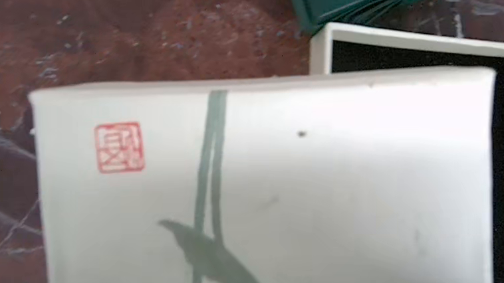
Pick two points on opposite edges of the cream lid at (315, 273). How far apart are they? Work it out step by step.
Actual size ~ 8.4 cm
Edges: (46, 273), (491, 273)
Apparent size = 491 - 46 = 445 px
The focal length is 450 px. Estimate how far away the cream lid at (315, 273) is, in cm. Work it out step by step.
Distance from the camera = focal length * actual size / apparent size = 450 * 8.4 / 445 = 8.5 cm
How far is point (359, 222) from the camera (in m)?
0.084
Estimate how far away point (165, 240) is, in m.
0.084
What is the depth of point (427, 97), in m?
0.083
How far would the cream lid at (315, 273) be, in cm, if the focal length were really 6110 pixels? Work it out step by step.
Distance from the camera = focal length * actual size / apparent size = 6110 * 8.4 / 445 = 115.3 cm
